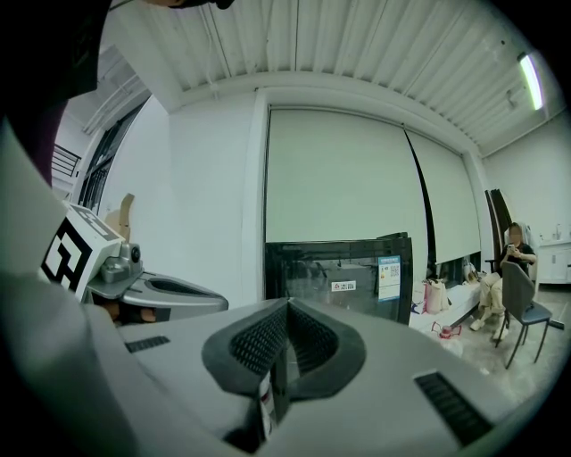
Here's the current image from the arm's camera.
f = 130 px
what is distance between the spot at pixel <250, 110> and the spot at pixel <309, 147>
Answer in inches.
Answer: 27.3in
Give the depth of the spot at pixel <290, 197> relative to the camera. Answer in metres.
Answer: 1.076m
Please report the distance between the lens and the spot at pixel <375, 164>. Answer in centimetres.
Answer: 116.0cm
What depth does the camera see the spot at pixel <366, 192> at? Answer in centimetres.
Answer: 111.9cm
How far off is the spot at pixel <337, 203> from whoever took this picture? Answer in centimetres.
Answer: 109.1cm
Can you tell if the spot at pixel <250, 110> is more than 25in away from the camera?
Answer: Yes
